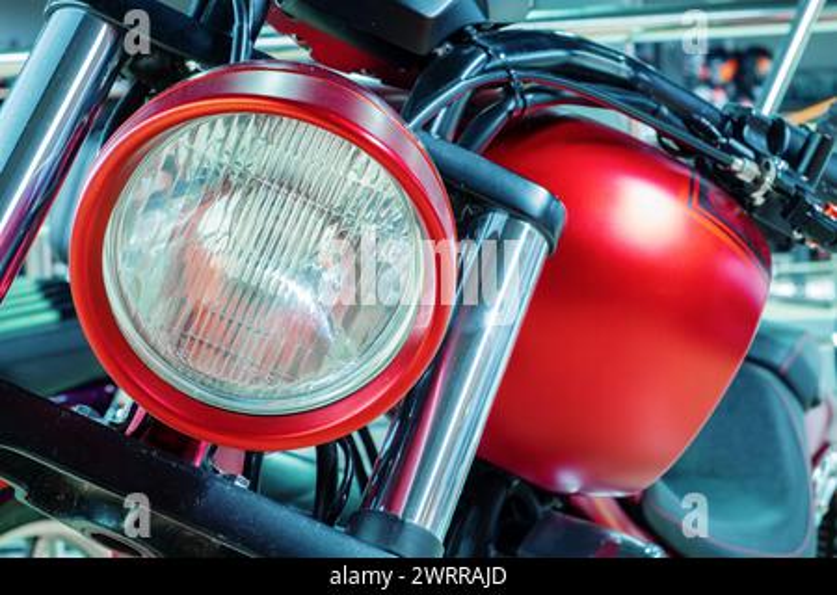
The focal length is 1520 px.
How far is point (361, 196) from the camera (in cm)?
84.4
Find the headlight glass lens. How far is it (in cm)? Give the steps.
Pixel: (263, 263)
Endpoints: (110, 222), (415, 307)
Span in pixels = √((415 − 110)² + (307 − 222)²) = 317 px
True span ≈ 17.7 cm
Distance from the camera = focal length × true span ÷ span in pixels = 1520 × 17.7 ÷ 317 = 84.9 cm
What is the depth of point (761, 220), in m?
1.18
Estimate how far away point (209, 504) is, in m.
0.87
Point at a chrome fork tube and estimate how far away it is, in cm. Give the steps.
Pixel: (454, 395)
Endpoints: (391, 547), (521, 224)
Span in pixels = √((521 − 391)² + (547 − 224)²) = 348 px
True span ≈ 20.9 cm
Distance from the camera = focal length × true span ÷ span in pixels = 1520 × 20.9 ÷ 348 = 91.3 cm
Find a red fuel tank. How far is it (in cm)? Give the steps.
Pixel: (622, 313)
Endpoints: (596, 491), (648, 149)
Span in pixels = √((648 − 596)² + (491 − 149)²) = 346 px
True span ≈ 25.4 cm
Distance from the camera = focal length × true span ÷ span in pixels = 1520 × 25.4 ÷ 346 = 111.6 cm
